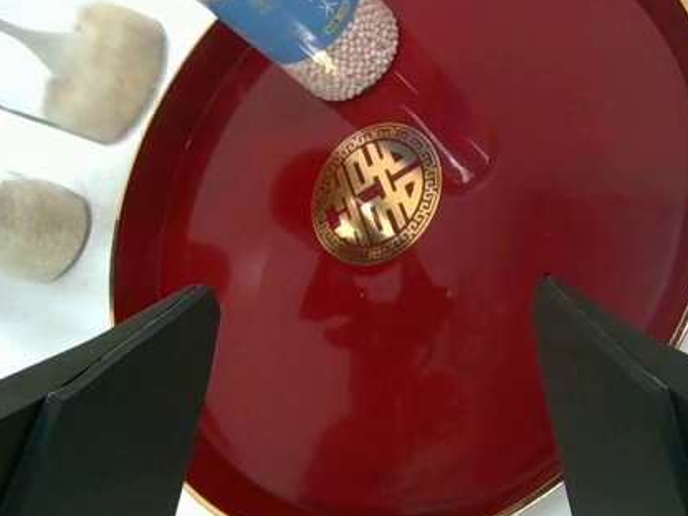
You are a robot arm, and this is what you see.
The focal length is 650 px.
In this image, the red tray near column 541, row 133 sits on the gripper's right.
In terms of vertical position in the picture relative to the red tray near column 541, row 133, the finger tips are further down.
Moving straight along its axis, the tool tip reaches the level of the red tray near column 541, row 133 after 118 millimeters.
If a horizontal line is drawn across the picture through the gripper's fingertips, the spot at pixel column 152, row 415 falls below it.
